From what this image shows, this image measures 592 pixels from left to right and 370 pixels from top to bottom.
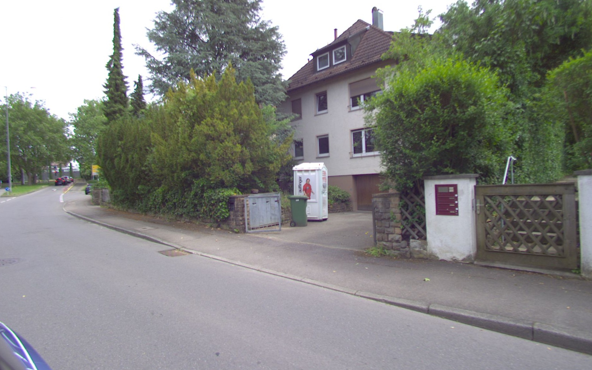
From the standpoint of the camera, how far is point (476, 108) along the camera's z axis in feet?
17.3

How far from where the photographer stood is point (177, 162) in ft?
36.6

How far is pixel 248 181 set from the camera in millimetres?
11096

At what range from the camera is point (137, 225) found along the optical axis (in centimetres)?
1447

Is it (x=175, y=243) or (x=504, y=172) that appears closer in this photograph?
(x=504, y=172)

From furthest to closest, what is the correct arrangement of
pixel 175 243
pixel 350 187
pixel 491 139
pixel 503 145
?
pixel 350 187 > pixel 175 243 > pixel 503 145 > pixel 491 139

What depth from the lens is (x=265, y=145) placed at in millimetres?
11000

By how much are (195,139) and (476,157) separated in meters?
7.81

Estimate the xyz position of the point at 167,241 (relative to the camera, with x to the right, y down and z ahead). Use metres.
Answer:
(-3.93, 1.66, 10.09)

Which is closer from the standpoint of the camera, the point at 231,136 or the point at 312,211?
the point at 231,136

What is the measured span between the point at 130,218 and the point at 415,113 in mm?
14707

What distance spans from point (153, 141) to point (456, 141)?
1218 cm

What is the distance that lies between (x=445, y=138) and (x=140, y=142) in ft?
40.0

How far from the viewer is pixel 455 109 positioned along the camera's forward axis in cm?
548

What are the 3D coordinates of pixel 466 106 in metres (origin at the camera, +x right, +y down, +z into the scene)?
(2.66, -1.19, 5.27)

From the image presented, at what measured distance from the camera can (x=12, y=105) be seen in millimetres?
61979

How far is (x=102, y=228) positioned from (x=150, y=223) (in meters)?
2.19

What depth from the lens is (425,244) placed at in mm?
5825

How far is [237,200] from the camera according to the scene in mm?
10341

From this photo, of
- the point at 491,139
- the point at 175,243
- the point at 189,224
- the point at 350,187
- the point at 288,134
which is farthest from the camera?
the point at 350,187

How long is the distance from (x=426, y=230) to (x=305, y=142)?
57.5ft

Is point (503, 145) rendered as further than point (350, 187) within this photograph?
No

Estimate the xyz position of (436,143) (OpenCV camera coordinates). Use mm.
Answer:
(2254, -650, 5417)
